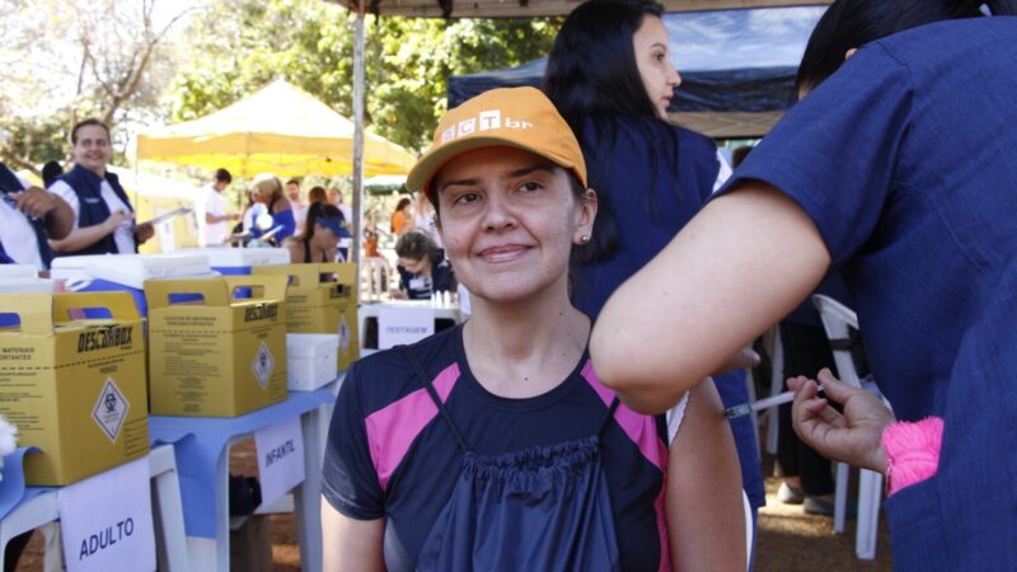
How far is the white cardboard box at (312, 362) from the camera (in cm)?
304.3
